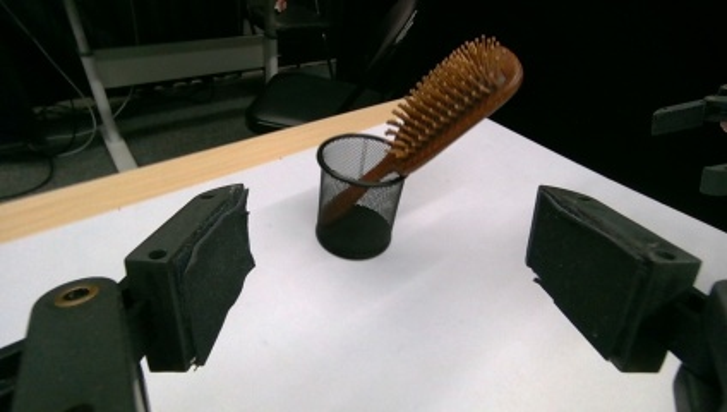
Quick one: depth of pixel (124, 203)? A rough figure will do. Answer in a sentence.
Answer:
From where the picture was taken, pixel (124, 203) is about 43 centimetres away.
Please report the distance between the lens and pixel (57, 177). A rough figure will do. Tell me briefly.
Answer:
The distance between the lens and pixel (57, 177) is 133 centimetres.
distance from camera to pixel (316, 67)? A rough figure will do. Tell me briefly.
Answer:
Pixel (316, 67) appears at a camera distance of 246 centimetres.
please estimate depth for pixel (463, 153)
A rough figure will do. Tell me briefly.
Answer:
The depth at pixel (463, 153) is 58 centimetres.
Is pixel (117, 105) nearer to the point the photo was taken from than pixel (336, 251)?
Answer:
no
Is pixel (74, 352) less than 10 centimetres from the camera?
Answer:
yes
